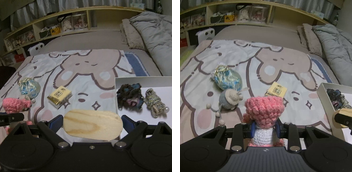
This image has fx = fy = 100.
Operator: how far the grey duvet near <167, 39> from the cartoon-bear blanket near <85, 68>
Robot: 56.2 cm
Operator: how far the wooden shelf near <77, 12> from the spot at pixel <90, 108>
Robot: 111.0 cm
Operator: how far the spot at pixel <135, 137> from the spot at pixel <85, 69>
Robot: 41.4 cm
